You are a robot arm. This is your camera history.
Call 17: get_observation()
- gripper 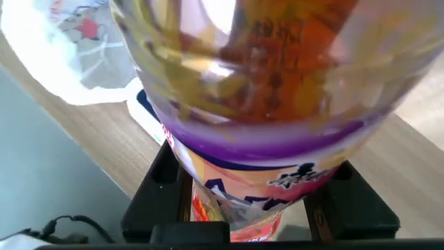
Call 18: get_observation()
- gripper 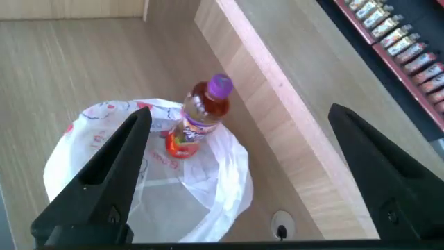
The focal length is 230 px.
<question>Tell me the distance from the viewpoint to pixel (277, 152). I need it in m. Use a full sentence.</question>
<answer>The z-distance from the camera to pixel (277, 152) is 0.518 m.</answer>
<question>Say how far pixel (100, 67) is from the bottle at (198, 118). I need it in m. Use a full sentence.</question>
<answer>The actual distance between pixel (100, 67) and the bottle at (198, 118) is close to 0.280 m.</answer>
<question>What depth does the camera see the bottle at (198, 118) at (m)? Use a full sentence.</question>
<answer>As far as I can tell, the bottle at (198, 118) is 0.312 m from the camera.</answer>
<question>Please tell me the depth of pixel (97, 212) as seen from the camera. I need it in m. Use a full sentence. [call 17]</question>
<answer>As far as I can tell, pixel (97, 212) is 0.988 m from the camera.</answer>
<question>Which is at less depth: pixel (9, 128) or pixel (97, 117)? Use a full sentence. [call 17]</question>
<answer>Depth-wise, of pixel (9, 128) and pixel (97, 117), the nearer is pixel (97, 117).</answer>
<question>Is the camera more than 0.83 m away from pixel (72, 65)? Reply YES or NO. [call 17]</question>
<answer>NO.</answer>
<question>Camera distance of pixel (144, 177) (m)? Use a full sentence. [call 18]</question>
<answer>The picture puts pixel (144, 177) at a depth of 0.396 m.</answer>
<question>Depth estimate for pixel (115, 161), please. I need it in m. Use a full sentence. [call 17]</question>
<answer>The distance from the camera to pixel (115, 161) is 0.370 m.</answer>
